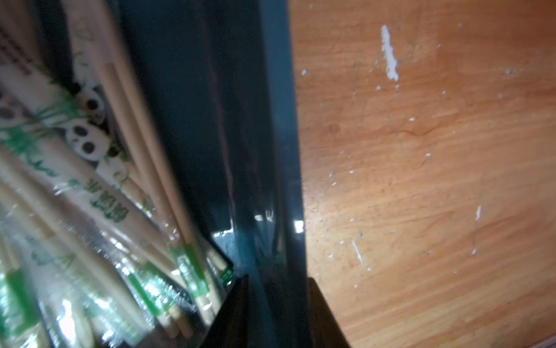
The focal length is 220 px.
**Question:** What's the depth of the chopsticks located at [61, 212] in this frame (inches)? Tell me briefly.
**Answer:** In camera coordinates, the chopsticks located at [61, 212] has a depth of 3 inches.

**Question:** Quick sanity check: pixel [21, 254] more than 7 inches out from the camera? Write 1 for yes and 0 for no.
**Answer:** 0

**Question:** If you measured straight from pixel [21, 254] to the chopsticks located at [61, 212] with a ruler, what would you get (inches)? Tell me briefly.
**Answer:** Straight-line distance, pixel [21, 254] to the chopsticks located at [61, 212]: 1 inch.

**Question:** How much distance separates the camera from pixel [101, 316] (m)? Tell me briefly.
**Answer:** Pixel [101, 316] has a depth from the camera of 0.10 metres.

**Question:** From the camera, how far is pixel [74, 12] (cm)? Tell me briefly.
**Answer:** Pixel [74, 12] appears at a camera distance of 7 centimetres.

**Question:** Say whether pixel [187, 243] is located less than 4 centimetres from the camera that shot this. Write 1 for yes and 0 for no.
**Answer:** 0

